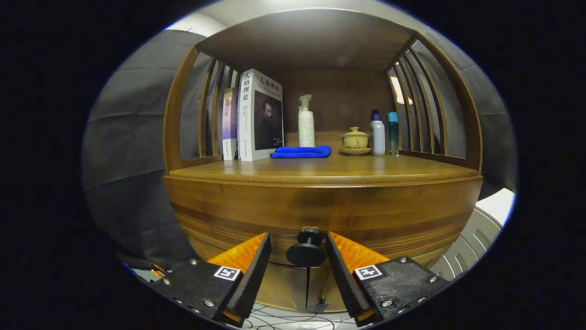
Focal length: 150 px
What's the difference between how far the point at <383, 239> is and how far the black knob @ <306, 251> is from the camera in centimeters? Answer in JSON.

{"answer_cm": 3.1}

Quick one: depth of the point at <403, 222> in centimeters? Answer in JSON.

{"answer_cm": 13.8}

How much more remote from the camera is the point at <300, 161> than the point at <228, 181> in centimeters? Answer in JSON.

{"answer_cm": 11.6}

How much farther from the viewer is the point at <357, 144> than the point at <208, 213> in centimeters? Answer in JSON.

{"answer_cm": 16.0}

